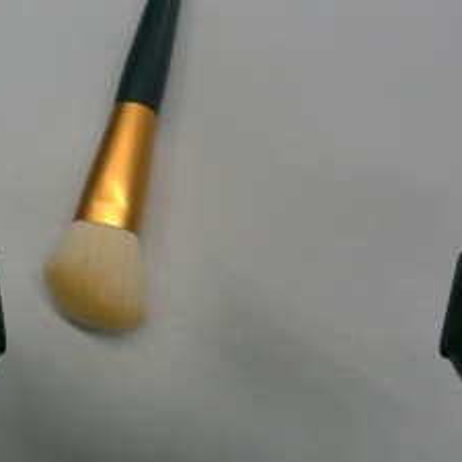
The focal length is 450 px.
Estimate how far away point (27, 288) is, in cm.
15.6
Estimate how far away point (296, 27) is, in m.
0.182
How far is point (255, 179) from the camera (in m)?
0.164
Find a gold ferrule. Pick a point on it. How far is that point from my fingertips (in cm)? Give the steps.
Where the fingertips would meet: pixel (212, 280), depth ~ 11.2 cm
Gold ferrule: pixel (116, 183), depth ~ 14.8 cm
Forward = object depth - fingertip depth = 14.8 - 11.2 = 3.6 cm
Right of the fingertips ~ -2.9 cm
Down from the fingertips ~ -2.9 cm
Distance = sqrt(forward**2 + right**2 + down**2) = sqrt(3.6**2 + (-2.9)**2 + (-2.9)**2) = 5.5 cm
